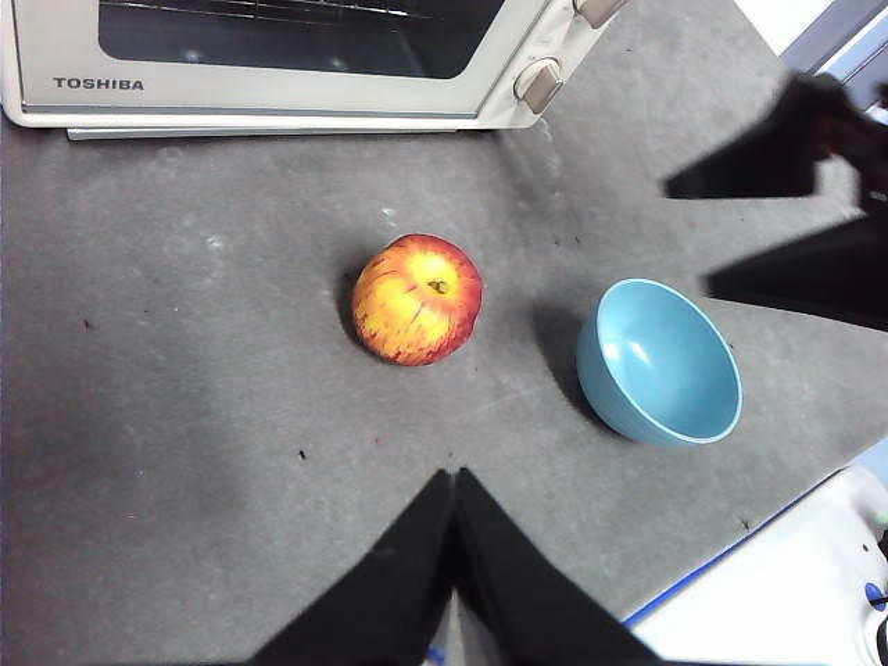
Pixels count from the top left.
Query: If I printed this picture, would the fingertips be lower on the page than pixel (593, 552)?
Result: no
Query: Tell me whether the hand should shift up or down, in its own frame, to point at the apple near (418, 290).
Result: down
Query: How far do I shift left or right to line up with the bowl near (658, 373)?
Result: 15.5 centimeters to the right
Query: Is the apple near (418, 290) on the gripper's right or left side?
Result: left
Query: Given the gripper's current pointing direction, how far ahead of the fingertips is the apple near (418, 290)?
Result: 22.9 centimeters
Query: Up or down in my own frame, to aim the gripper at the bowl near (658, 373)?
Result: down
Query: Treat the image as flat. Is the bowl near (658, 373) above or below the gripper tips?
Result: above
